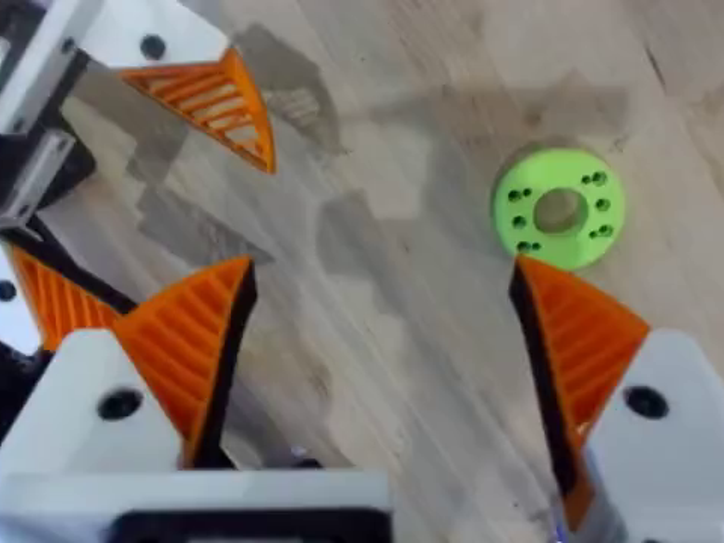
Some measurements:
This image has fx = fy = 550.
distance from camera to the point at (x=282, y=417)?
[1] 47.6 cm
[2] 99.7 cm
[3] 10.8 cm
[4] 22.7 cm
1
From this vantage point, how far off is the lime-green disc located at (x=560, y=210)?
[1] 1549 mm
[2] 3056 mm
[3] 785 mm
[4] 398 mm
4
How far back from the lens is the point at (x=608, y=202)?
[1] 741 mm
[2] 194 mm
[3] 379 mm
3
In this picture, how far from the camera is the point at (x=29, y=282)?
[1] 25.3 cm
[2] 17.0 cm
1
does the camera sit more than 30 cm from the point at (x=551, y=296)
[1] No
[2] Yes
1
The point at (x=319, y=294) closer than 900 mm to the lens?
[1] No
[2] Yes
2
